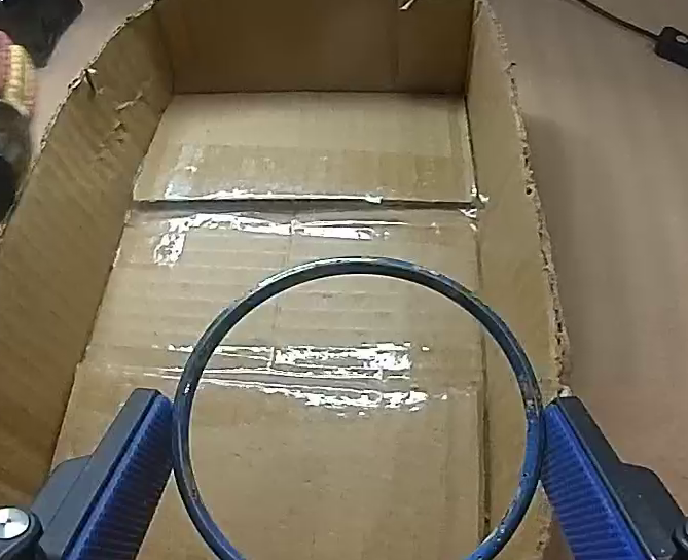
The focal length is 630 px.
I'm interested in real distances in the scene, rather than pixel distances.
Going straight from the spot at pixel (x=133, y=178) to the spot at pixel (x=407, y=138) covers 130 mm.
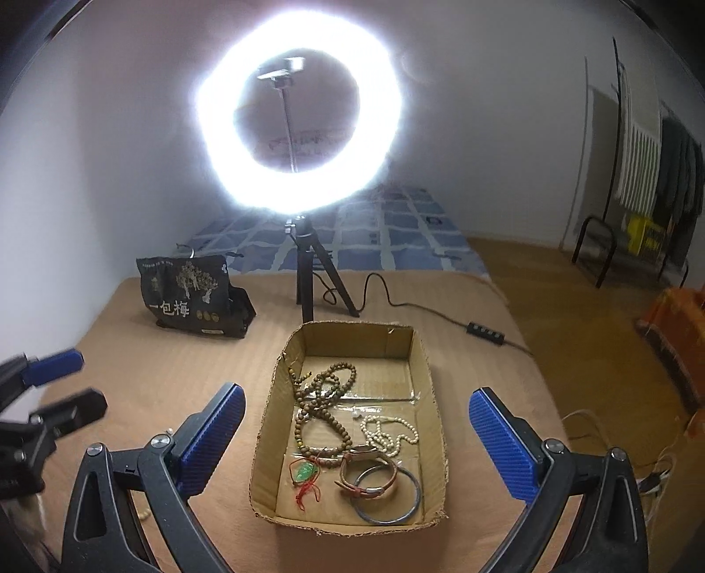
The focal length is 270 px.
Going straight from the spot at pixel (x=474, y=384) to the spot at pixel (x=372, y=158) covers 330 mm.
